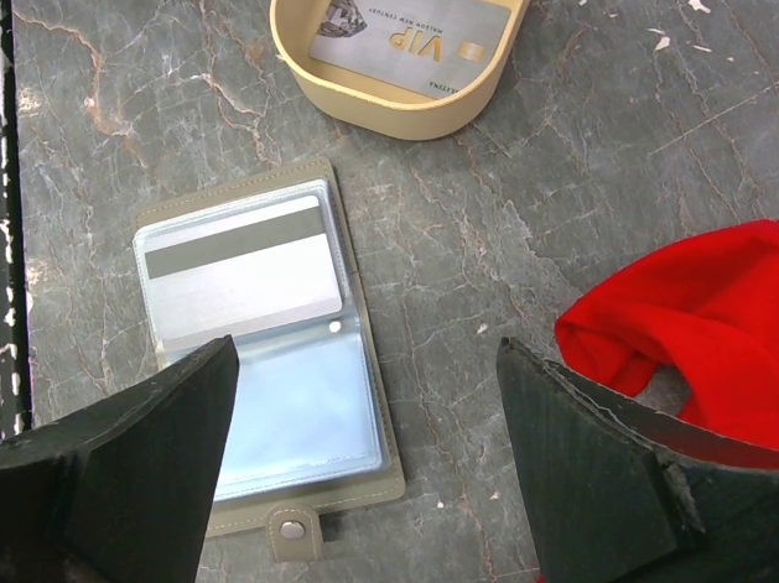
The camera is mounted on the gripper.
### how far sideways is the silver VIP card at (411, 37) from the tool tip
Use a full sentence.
For the fingers to line up with the silver VIP card at (411, 37), the hand should shift 0.8 inches right.

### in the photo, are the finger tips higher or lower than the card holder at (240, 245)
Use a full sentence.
In the photo, the finger tips appear lower than the card holder at (240, 245).

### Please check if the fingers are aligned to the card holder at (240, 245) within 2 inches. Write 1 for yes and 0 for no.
0

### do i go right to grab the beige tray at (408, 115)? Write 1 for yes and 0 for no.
1

